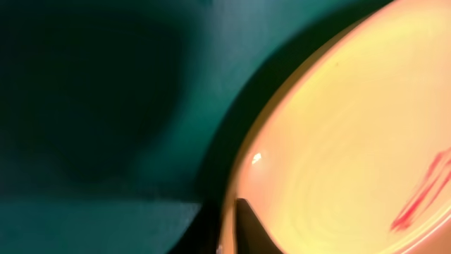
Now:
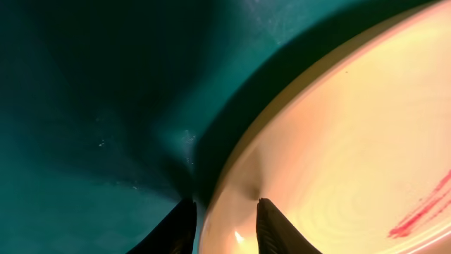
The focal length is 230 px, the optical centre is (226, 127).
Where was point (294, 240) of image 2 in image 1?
on the gripper
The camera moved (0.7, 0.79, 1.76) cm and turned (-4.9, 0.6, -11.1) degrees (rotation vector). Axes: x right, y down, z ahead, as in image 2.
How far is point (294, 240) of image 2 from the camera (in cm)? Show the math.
Match in image 1: it moves with the camera, so can't triangulate
Depth: about 6.1 cm
